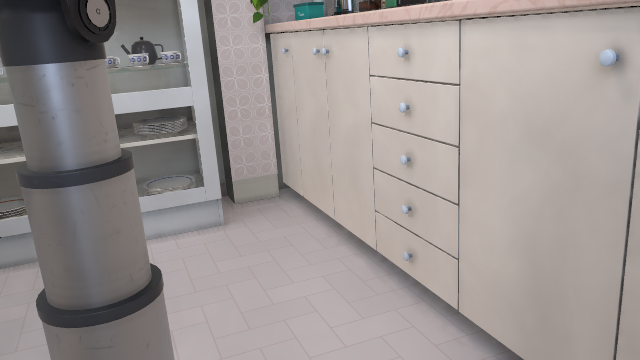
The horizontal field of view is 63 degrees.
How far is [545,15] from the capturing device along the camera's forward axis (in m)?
1.004

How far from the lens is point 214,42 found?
257.8 centimetres

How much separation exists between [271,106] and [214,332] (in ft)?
4.665

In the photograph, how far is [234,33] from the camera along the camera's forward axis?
2565mm

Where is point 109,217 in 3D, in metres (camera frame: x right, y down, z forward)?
(-0.243, 0.043, 0.601)

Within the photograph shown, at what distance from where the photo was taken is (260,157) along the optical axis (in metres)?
2.764

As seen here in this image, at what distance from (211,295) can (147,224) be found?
0.694 metres

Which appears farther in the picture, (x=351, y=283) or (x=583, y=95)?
(x=351, y=283)

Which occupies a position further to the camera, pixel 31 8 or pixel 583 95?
pixel 583 95

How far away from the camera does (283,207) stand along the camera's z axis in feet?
8.782

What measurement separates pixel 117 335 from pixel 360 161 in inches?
52.95

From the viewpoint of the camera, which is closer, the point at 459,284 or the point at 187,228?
the point at 459,284

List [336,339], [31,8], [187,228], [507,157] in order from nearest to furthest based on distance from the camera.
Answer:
[31,8], [507,157], [336,339], [187,228]

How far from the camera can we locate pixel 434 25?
52.69 inches

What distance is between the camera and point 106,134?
601mm

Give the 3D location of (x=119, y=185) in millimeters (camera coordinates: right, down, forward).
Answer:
(-234, 6, 609)

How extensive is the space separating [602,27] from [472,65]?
0.355 metres

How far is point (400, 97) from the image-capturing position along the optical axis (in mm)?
1553

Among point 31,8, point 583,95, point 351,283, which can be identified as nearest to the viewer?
point 31,8

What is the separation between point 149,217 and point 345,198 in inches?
35.89

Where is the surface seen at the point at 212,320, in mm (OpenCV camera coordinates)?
(-340, 444, 1650)

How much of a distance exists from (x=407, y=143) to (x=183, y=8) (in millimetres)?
1197

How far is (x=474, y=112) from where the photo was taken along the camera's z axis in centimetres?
124.7
